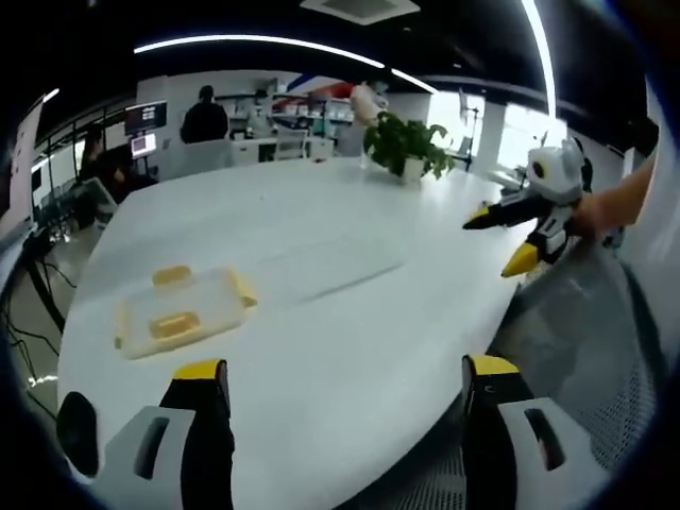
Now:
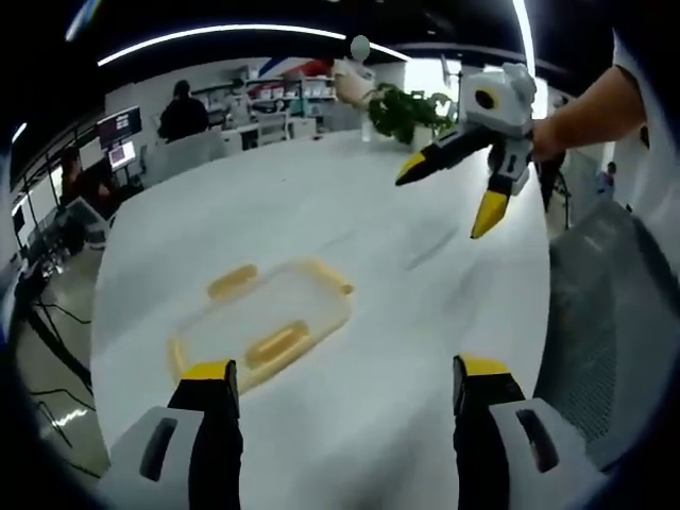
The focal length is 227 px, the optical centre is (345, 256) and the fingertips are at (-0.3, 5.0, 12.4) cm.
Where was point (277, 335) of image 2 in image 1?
[174, 318]
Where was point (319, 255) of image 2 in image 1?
[248, 268]
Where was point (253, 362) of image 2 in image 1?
[155, 334]
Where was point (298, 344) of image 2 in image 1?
[191, 331]
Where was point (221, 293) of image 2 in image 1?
[163, 283]
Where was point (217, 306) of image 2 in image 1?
[158, 293]
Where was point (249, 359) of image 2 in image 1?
[152, 330]
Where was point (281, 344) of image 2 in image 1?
[176, 326]
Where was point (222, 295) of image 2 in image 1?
[163, 285]
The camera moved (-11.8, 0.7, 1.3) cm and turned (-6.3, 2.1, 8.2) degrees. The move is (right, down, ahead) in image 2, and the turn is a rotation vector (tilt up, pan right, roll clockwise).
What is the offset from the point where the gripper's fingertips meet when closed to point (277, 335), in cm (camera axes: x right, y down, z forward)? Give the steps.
Match in image 1: (174, 318)
Lens distortion: too large to triangulate
Depth by eye ~ 16.2 cm
Right of the camera ~ -5.2 cm
Down from the camera ~ 6.1 cm
From the fingertips = (right, down, depth) - fingertips = (-5.2, 6.1, 16.2) - (-0.3, 5.0, 12.4) = (-4.9, 1.1, 3.8) cm
Is that point where the fingertips would close? no
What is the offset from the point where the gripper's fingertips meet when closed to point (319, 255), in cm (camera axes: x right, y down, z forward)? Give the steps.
Match in image 1: (248, 268)
Lens distortion: too large to triangulate
Depth by eye ~ 29.5 cm
Right of the camera = (x - centre x) * depth / focal length = (319 - 345) * 29.5 / 227 = -3.4 cm
Down from the camera = (y - centre y) * depth / focal length = (255 - 256) * 29.5 / 227 = -0.1 cm
From the fingertips = (right, down, depth) - fingertips = (-3.4, -0.1, 29.5) - (-0.3, 5.0, 12.4) = (-3.1, -5.1, 17.1) cm
Is that point where the fingertips would close? no
